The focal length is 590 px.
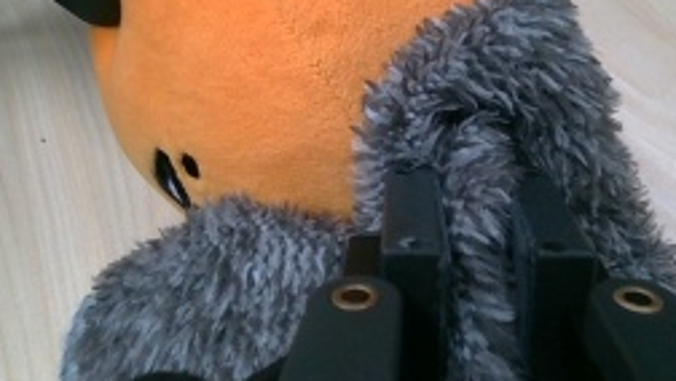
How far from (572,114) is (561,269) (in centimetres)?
3.9

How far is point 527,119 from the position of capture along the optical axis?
9.8 cm

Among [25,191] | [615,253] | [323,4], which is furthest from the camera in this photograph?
[25,191]

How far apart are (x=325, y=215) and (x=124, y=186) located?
133mm

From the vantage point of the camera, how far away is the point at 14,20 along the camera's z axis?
1.088 ft

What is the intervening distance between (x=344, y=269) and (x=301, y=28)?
2.18 inches

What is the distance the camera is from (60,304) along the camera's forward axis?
205mm

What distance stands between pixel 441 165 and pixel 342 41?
0.04 metres

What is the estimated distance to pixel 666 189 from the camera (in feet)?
0.55

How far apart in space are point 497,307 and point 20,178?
22.6 cm

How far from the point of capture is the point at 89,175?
0.24 meters

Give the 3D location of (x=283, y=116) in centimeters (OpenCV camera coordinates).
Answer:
(-1.1, -1.5, 12.0)

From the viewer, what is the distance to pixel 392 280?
2.94 inches

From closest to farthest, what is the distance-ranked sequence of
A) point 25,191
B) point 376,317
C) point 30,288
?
1. point 376,317
2. point 30,288
3. point 25,191

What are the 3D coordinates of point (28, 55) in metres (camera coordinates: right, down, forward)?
(-0.154, -0.068, 0.307)

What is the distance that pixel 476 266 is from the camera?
0.277ft

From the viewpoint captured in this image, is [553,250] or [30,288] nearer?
[553,250]

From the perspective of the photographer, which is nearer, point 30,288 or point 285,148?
point 285,148

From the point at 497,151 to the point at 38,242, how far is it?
0.620 ft

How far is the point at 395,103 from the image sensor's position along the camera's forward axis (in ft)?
0.33

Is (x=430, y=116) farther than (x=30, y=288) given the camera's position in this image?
No

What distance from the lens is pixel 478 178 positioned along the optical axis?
0.301 ft

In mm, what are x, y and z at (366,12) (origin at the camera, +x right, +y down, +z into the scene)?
(6, -36, 117)
